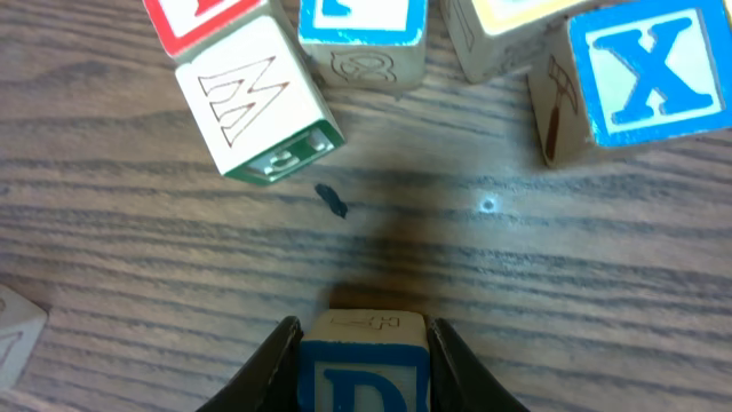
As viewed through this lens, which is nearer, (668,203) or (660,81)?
(660,81)

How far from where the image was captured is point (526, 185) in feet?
0.349

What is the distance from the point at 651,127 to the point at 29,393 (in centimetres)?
19.9

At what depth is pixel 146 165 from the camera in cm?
12.5

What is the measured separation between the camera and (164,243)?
0.123 meters

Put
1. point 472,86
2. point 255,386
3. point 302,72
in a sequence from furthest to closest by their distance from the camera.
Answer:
point 472,86 > point 302,72 > point 255,386

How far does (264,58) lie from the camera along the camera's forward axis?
3.43 inches

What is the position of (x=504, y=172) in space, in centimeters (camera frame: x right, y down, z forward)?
(4.1, -0.9, 10.7)

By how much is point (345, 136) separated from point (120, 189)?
3.15 inches

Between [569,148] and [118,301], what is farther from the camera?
[118,301]

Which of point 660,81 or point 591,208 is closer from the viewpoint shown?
point 660,81

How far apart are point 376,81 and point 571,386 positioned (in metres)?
0.102

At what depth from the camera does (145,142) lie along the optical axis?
125 millimetres

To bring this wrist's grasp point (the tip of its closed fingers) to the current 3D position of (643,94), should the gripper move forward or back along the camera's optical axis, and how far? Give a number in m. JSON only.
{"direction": "back", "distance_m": 0.020}

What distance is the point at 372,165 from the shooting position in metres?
0.113

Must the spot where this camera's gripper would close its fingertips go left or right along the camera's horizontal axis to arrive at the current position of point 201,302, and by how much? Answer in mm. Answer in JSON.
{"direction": "left", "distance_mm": 52}

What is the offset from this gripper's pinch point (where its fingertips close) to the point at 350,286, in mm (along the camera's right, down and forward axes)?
(-3, -10, 18)

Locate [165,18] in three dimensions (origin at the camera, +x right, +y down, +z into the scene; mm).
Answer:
(-49, -46, 91)

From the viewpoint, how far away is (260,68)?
0.087 metres

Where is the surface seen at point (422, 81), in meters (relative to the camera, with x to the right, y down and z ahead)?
(0.018, -0.037, 0.112)

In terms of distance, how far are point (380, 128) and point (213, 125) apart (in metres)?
0.048

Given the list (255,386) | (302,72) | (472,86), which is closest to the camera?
(255,386)

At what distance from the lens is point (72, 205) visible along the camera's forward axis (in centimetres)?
12.9

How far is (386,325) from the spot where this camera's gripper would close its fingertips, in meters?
0.007

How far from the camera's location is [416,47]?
8.7 cm

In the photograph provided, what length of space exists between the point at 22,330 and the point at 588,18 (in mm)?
185
